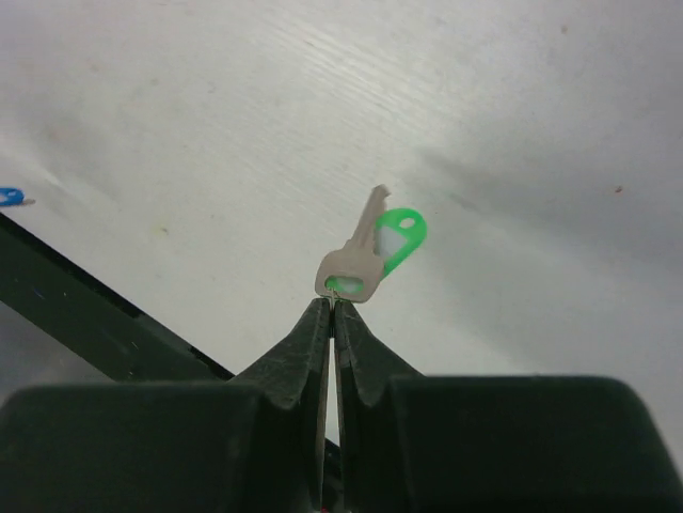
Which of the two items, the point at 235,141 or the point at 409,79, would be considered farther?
the point at 235,141

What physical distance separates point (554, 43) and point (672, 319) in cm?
12.5

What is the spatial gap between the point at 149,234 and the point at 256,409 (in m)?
0.292

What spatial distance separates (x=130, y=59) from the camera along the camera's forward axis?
0.220 m

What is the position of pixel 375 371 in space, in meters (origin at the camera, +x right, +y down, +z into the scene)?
(0.007, 0.023, 0.082)

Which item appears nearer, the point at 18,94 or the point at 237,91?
the point at 237,91

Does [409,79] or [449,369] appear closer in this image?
[409,79]

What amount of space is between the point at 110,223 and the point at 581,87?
0.303 metres

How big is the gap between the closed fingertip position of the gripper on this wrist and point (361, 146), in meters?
0.083

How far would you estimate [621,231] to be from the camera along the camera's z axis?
16.6cm

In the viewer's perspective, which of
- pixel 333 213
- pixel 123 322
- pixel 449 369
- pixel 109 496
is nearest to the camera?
pixel 109 496

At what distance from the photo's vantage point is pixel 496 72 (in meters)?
0.155

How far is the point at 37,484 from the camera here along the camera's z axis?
29 millimetres

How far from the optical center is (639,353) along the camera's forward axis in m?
0.191

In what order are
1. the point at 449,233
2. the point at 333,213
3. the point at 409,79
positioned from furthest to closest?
the point at 333,213 → the point at 449,233 → the point at 409,79

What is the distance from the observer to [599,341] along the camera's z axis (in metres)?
0.196

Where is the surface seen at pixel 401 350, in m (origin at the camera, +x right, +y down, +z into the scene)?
(0.038, 0.057, 0.253)

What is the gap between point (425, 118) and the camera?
175 mm

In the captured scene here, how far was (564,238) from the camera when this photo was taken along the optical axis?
17.7cm

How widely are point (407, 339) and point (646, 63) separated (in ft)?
0.554

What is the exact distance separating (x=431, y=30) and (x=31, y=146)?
0.958 ft

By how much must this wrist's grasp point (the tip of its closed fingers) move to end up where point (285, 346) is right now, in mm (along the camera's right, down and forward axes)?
(-10, 3, -52)

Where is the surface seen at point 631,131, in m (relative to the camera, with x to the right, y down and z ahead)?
(0.104, -0.044, 0.147)

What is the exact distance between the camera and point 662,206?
0.511 feet

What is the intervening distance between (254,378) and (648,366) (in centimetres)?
19.8

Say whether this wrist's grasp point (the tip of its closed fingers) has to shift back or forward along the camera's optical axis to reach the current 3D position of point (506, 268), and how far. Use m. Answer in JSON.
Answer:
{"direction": "forward", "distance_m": 0.047}

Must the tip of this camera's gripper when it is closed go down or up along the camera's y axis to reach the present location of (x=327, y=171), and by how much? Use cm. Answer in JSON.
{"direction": "up", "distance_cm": 6.0}
